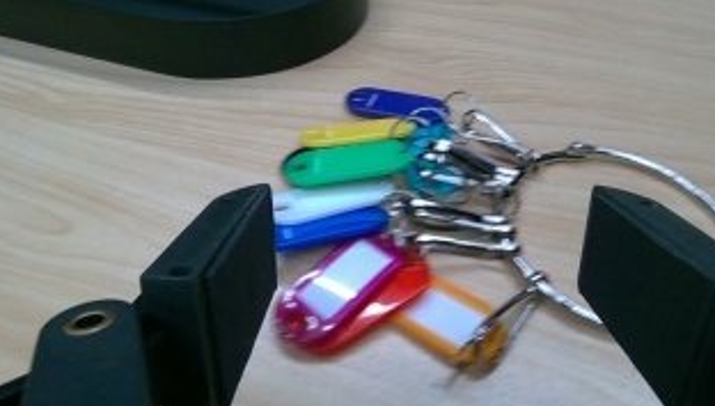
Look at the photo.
depth to point (441, 280) - 0.156m
point (441, 280) ↔ point (665, 180) distance - 0.108m
point (445, 63) range from camera - 0.249m
relative depth point (324, 1) wrt point (665, 180) - 0.043m
point (569, 326) depth from viewpoint - 0.148m
point (606, 354) camera range - 0.142m
point (665, 118) depth - 0.219m
